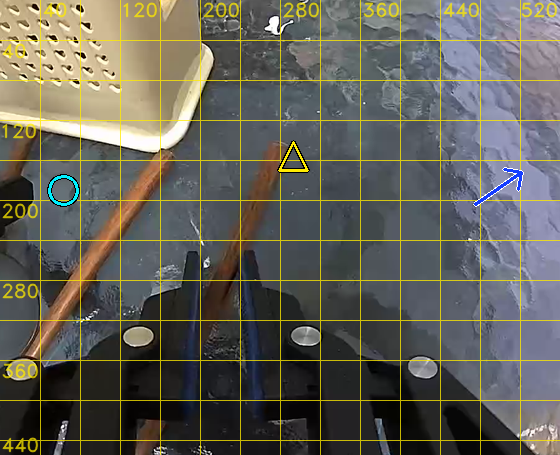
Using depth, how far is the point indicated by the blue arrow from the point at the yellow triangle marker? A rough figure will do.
4 in.
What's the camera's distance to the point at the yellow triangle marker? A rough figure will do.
6 in.
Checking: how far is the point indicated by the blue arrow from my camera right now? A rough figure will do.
6 in.
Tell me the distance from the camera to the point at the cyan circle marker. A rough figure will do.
6 in.
